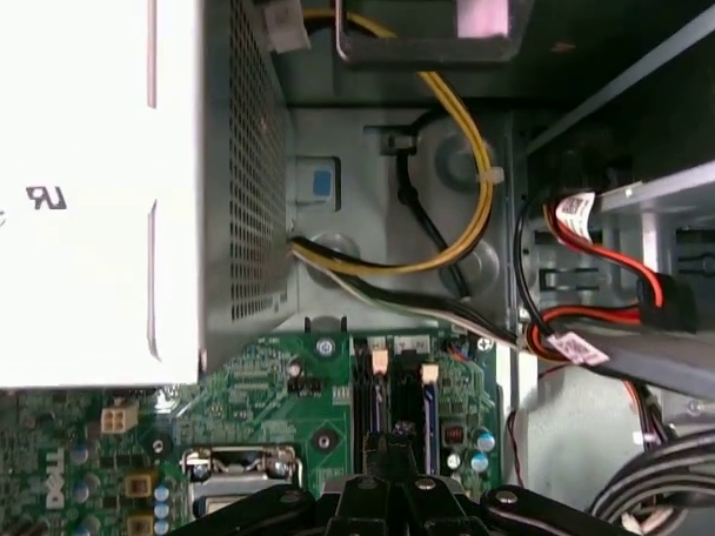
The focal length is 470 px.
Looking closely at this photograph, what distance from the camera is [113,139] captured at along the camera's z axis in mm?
72

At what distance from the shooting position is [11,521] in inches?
8.11

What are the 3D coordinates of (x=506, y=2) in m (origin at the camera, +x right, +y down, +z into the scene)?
(0.025, -0.044, 0.077)

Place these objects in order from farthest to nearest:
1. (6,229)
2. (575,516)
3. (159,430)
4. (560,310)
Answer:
(159,430)
(560,310)
(575,516)
(6,229)

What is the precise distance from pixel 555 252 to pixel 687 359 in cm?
11.3

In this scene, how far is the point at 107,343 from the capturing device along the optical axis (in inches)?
2.82

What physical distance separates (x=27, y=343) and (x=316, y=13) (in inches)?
4.52

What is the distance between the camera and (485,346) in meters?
0.21

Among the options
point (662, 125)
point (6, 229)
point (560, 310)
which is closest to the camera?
point (6, 229)

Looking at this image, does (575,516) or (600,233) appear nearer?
(575,516)

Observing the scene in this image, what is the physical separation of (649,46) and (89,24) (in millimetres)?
175

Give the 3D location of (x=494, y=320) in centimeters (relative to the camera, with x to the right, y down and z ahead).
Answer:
(6.6, 2.5, 22.4)

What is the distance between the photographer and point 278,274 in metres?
0.16

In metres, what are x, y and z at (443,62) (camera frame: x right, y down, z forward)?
(0.015, -0.034, 0.078)

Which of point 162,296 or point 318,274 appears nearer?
point 162,296

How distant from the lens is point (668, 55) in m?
0.12

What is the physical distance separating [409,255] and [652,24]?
0.416 feet

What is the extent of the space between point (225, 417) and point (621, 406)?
0.640 feet

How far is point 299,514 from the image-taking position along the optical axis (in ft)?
0.33

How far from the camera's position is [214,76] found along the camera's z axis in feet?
0.27

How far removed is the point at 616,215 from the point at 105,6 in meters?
0.17

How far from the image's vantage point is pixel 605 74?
186 millimetres
